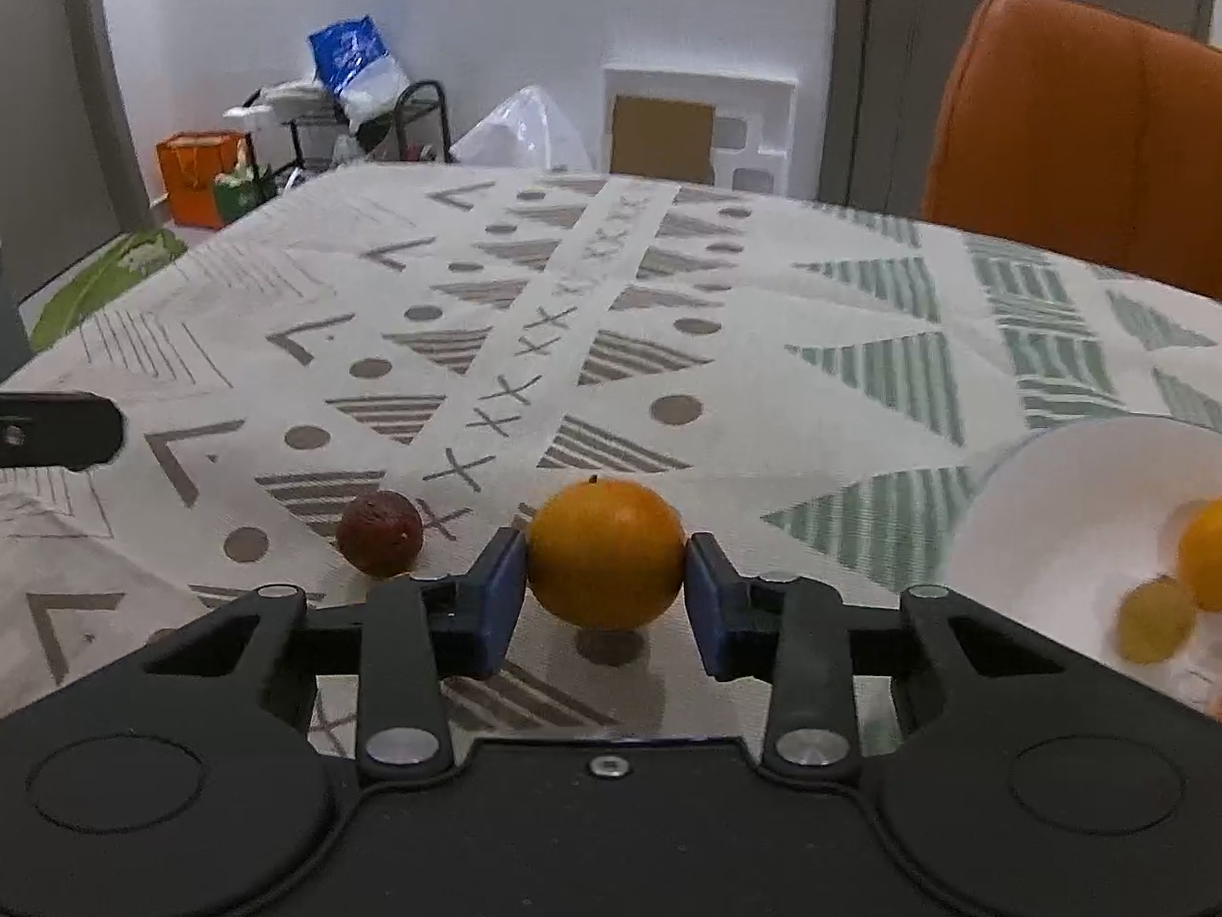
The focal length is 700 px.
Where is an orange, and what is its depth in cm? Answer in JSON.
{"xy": [607, 539], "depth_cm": 13.1}
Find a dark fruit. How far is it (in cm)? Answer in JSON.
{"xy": [378, 535], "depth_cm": 18.9}
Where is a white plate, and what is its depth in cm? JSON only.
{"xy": [1085, 513], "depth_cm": 17.7}
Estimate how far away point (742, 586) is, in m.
0.10
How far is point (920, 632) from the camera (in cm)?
7.7
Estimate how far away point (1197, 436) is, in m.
0.18
